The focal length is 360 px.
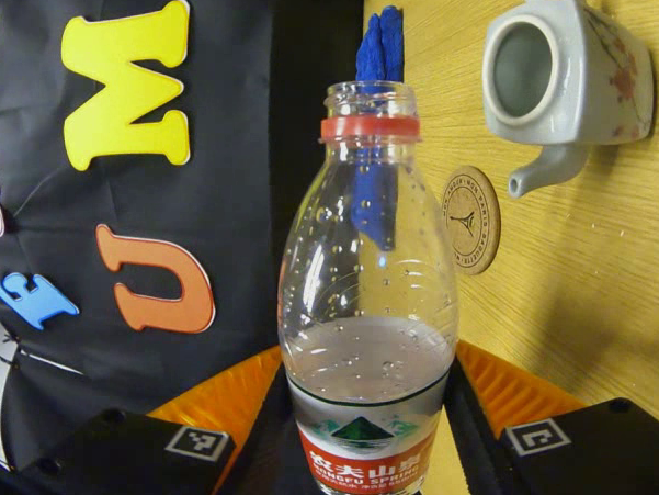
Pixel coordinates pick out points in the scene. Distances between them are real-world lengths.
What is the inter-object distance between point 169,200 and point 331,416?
2.040 ft

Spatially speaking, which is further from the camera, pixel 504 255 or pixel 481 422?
pixel 504 255

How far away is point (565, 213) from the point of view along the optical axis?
16.3 centimetres

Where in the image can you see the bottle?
(368, 282)

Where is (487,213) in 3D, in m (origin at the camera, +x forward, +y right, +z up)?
(0.242, 0.118, 0.027)

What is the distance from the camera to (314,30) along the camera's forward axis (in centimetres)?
51.7

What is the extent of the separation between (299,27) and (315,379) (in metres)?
0.637

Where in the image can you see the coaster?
(470, 221)

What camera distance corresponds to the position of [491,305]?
0.798 feet

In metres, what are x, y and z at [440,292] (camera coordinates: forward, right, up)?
(0.099, 0.032, -0.016)

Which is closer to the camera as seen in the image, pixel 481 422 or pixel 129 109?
pixel 481 422

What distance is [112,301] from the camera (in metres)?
0.710

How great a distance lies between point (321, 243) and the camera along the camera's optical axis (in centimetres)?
9.5

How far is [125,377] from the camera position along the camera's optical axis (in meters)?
0.788

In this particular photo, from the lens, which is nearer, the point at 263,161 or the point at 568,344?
the point at 568,344

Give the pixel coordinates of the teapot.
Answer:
[565, 74]

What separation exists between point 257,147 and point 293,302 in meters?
0.553

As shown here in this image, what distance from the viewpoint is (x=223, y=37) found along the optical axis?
0.497 metres

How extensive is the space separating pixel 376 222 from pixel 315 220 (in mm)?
17

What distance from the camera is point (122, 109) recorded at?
20.64 inches
